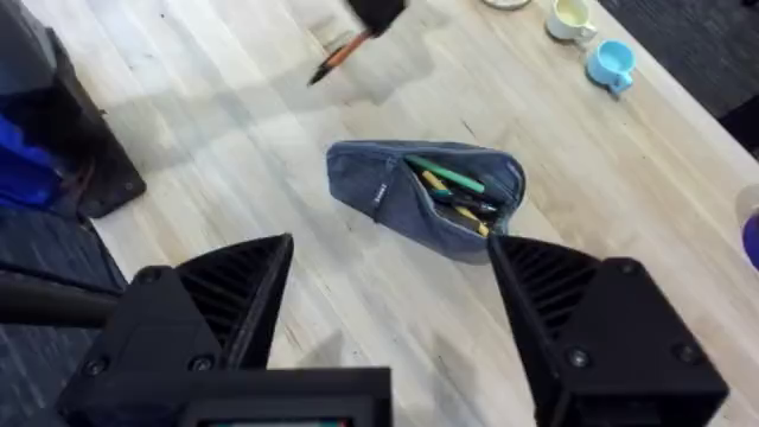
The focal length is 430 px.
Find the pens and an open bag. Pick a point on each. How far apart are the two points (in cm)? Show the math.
Pens: pixel (453, 196), depth: about 50.3 cm
Open bag: pixel (403, 202), depth: about 49.1 cm
Gap in the image plane: about 5.9 cm
Depth gap = 50.3 - 49.1 = 1.2 cm
Total distance = sqrt(gap in the image plane^2 + depth gap^2) = sqrt(5.9^2 + 1.2^2) = 6.0 cm
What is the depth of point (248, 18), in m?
0.605
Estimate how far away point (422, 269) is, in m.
0.523
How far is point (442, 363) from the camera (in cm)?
49.3
